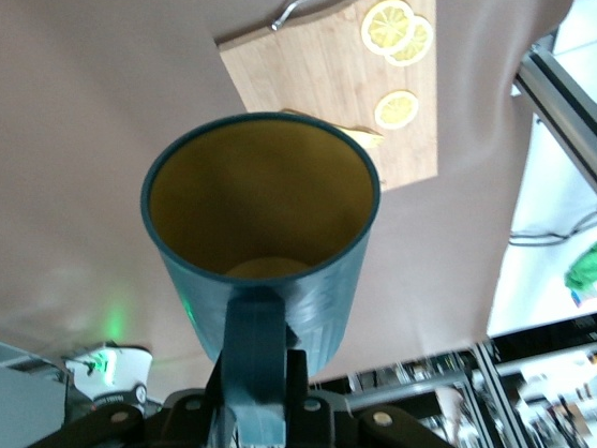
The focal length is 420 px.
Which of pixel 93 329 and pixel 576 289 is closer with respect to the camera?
pixel 93 329

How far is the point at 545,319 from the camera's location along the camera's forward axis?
4.667ft

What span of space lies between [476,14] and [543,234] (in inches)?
24.68

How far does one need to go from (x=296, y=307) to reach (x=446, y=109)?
1.755 feet

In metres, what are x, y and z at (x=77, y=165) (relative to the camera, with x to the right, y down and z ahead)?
(-0.305, -0.080, 0.564)

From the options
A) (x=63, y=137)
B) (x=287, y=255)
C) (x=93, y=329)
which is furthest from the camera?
(x=93, y=329)

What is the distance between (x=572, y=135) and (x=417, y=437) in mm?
482

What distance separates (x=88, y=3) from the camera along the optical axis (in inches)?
16.00

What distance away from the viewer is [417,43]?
0.481 metres

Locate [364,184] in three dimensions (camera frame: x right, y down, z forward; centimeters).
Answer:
(2.4, -1.4, 15.1)

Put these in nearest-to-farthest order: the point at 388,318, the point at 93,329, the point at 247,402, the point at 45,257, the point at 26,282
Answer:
the point at 247,402 < the point at 45,257 < the point at 26,282 < the point at 93,329 < the point at 388,318

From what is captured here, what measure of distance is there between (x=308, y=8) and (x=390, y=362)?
1.369 m

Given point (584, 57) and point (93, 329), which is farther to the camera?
point (93, 329)

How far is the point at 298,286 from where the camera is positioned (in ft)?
0.403

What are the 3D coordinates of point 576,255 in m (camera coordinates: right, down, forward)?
(0.698, 0.080, 1.052)

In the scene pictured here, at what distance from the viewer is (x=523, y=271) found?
3.540 feet

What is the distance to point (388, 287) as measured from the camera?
101.9 centimetres

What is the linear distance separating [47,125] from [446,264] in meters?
0.828

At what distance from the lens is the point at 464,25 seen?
1.606 ft

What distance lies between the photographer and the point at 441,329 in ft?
4.349

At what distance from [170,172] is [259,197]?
48 mm

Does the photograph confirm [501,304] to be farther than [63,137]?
Yes

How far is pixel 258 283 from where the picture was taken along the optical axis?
119mm
